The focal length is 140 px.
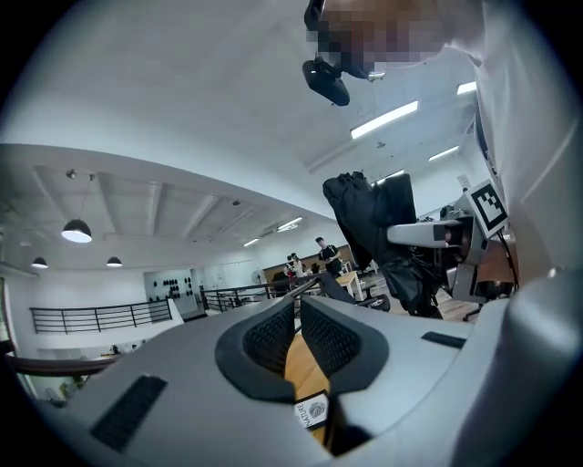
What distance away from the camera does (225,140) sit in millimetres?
1328

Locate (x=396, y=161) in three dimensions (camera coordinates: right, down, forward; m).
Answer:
(3.696, -2.467, 3.895)

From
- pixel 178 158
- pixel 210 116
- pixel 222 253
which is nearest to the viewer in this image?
pixel 178 158

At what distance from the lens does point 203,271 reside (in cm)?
564.5

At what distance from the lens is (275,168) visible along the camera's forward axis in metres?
2.067

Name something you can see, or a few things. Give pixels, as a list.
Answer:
- umbrella (365, 219)

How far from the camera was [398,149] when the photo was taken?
3271 millimetres

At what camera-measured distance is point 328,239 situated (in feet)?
19.163

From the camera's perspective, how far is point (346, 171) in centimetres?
402.5

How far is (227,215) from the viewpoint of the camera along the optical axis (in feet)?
15.354

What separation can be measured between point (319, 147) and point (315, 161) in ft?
1.328

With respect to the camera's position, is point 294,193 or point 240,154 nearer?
point 240,154

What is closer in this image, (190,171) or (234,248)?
(190,171)

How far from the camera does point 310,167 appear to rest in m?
3.315

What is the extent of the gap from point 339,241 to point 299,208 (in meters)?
3.938

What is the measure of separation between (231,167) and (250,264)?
18.711 feet

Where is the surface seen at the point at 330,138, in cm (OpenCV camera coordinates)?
(84.6, -210.0, 270.0)

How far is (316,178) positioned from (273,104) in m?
2.367
